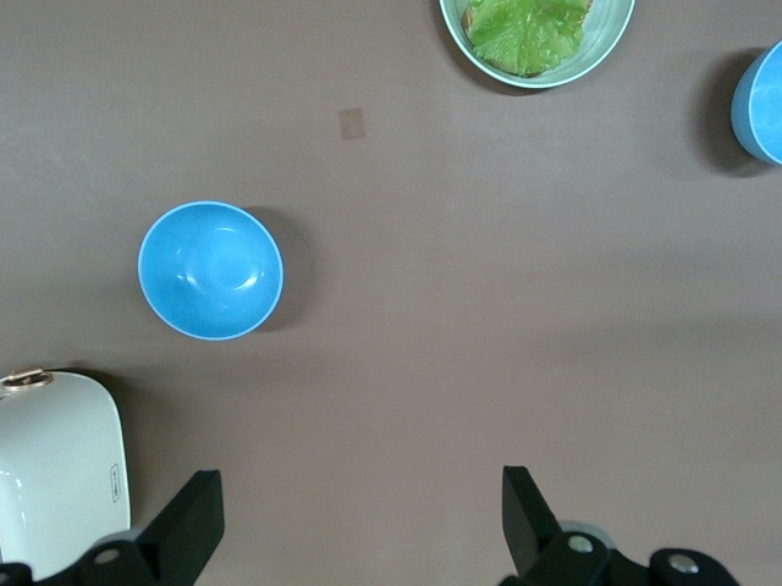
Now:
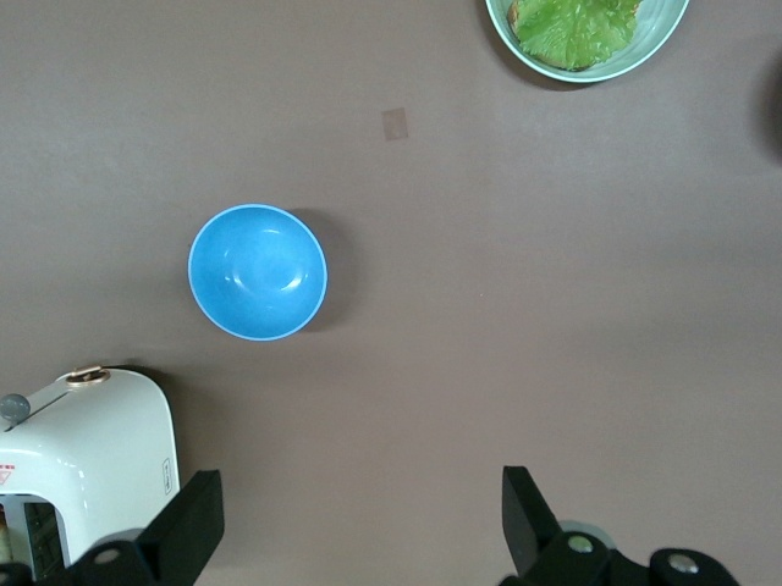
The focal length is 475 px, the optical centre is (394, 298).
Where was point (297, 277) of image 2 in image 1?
[253, 276]
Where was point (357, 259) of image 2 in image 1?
[314, 258]
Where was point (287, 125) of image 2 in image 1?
[242, 121]
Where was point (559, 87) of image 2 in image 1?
[511, 92]
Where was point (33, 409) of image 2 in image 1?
out of view
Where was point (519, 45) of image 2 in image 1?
[473, 50]
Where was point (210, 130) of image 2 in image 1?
[162, 124]
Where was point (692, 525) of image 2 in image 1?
[638, 514]
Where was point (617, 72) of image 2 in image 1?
[566, 79]
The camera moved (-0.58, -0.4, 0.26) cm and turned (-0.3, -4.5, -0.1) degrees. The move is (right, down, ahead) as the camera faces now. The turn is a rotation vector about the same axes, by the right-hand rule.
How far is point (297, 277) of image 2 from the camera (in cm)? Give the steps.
In image 1: (253, 276)
Lens distortion: small
Without the rotation = (253, 276) rotated by (0.3, 4.5, 0.1) degrees = (293, 274)
Shift in x = 293 - 297 = -4 px, too small to triangulate
Estimated depth: about 50.1 cm
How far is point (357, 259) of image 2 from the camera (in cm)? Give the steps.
In image 1: (314, 258)
Lens distortion: small
Without the rotation = (314, 258) rotated by (0.3, 4.5, 0.1) degrees = (352, 256)
Shift in x = 352 - 357 = -5 px, too small to triangulate
Estimated depth: about 51.1 cm
